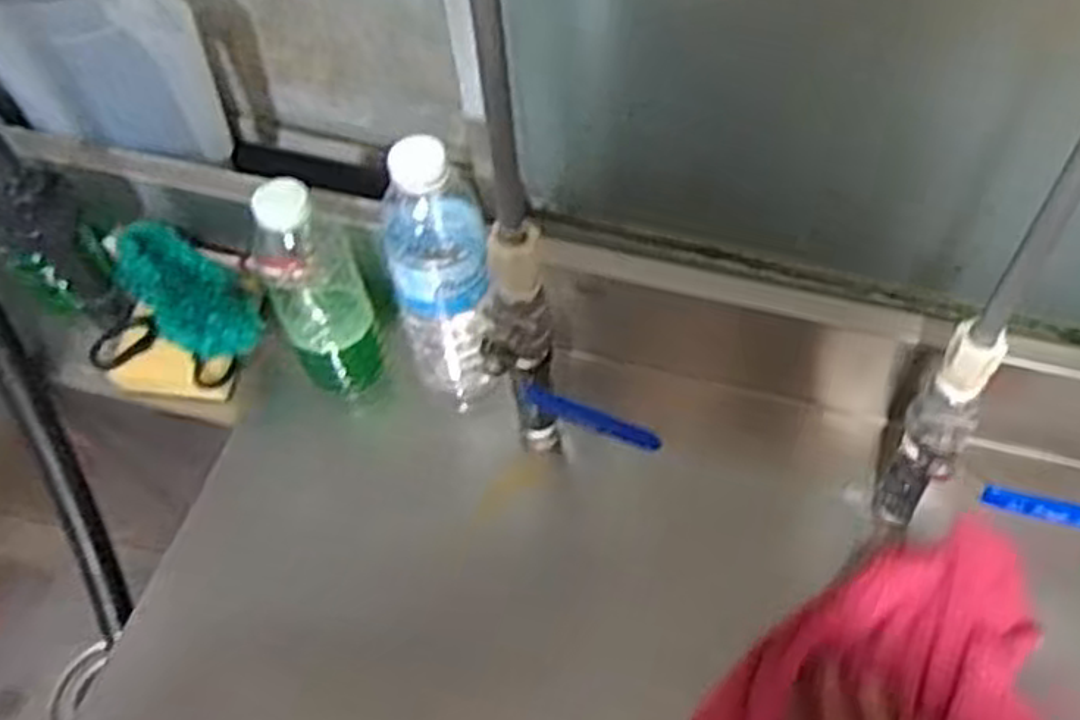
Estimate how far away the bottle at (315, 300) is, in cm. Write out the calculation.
Edges: (267, 180), (360, 395)
Real span: about 15.6 cm
Span in pixels = sqrt((360 - 267)^2 + (395 - 180)^2) = 234 px
Focal length: about 990 px
Depth = focal length * real span / span in pixels = 990 * 15.6 / 234 = 66.0 cm
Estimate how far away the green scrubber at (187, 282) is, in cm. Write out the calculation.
Edges: (109, 242), (259, 345)
Real span: about 12.6 cm
Span in pixels = sqrt((259 - 109)^2 + (345 - 242)^2) = 182 px
Depth = focal length * real span / span in pixels = 990 * 12.6 / 182 = 68.5 cm
